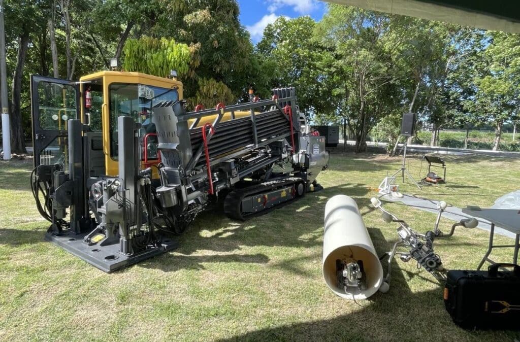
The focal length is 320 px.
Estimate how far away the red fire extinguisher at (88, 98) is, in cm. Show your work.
Opposite edges: (88, 88), (88, 109)
Actual size ≈ 30.7 cm
Size in pixels = 109 - 88 = 21 px
Depth = focal length · actual size / size in pixels = 320 · 30.7 / 21 = 467.8 cm
